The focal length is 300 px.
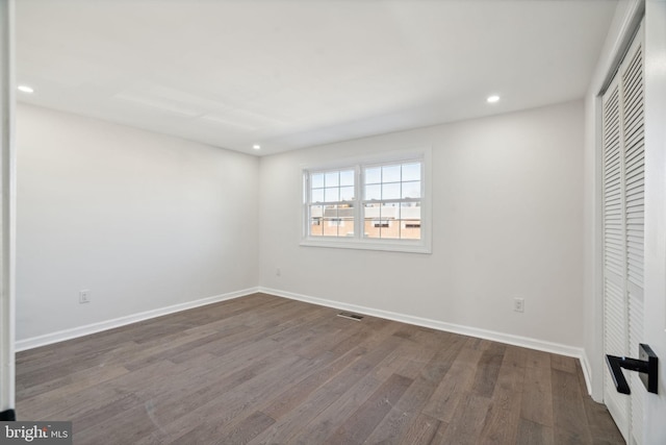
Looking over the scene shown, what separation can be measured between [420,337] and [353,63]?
9.09 feet

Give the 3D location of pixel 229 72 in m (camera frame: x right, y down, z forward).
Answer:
(-0.82, -1.18, 2.35)

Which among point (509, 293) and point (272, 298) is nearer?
point (509, 293)

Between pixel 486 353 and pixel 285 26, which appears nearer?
pixel 285 26

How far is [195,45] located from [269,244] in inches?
141

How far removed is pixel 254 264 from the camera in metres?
5.25

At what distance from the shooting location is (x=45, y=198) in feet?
10.0

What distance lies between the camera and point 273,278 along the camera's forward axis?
202 inches

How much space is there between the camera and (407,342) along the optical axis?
3.12m

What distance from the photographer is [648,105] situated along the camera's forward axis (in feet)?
2.43

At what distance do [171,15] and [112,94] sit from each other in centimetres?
150

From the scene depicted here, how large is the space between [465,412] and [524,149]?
2.51 meters

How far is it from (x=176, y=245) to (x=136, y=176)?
1.02 metres

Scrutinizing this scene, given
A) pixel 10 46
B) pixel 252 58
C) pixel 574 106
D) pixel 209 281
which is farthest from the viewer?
pixel 209 281

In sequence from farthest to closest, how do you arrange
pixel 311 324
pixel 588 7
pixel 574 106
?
1. pixel 311 324
2. pixel 574 106
3. pixel 588 7

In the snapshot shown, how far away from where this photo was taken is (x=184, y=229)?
13.9 ft

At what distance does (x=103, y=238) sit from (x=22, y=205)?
0.75 metres

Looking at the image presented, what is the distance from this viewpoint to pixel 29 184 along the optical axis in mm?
2965

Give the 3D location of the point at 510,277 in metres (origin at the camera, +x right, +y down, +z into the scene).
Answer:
(1.86, 0.58, 3.12)

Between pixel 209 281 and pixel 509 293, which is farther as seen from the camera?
pixel 209 281

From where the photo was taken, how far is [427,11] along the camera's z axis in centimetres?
168

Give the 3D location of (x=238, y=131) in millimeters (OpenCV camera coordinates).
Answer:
(-1226, -1178, 3873)

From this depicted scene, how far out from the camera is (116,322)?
3535 millimetres
